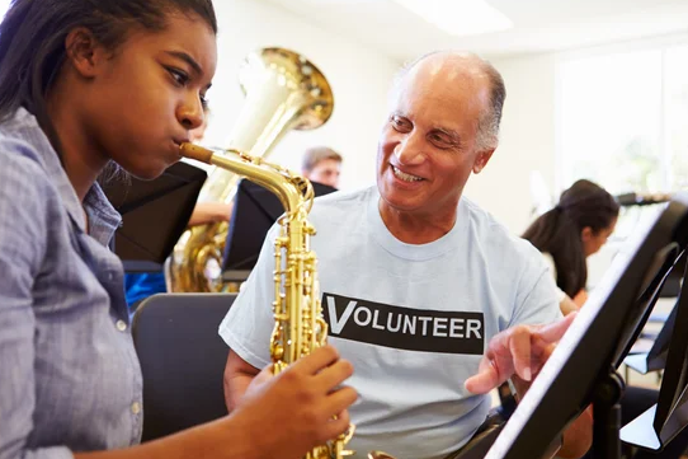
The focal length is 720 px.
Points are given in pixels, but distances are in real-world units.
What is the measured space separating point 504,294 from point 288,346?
0.57 metres

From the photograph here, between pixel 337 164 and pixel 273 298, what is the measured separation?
132 inches

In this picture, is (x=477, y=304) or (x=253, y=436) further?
(x=477, y=304)

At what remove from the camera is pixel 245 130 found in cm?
320

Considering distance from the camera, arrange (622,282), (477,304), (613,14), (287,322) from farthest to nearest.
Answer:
(613,14) → (477,304) → (287,322) → (622,282)

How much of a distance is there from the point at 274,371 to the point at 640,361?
1.40m

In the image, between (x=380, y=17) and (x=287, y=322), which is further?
(x=380, y=17)

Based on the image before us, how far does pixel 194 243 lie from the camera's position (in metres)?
3.12

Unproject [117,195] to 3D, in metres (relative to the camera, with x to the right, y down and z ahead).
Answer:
(-0.65, -0.10, 2.05)

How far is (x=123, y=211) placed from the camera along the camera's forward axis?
2.23 meters

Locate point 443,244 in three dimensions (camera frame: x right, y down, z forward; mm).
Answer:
(215, 33, 1552)

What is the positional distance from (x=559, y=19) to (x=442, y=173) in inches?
214

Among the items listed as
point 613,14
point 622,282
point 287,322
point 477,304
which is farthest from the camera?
point 613,14

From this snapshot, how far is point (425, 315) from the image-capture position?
147 centimetres

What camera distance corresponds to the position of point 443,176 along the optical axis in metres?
1.59

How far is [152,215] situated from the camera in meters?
2.29

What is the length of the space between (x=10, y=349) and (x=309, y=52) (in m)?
6.03

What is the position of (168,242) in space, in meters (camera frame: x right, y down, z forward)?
(-0.58, 0.04, 2.34)

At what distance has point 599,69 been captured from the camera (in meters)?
7.33

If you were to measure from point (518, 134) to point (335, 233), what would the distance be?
21.1 ft

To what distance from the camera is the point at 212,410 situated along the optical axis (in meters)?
1.60

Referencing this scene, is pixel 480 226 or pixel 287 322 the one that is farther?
pixel 480 226

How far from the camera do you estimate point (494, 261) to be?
1.56 meters
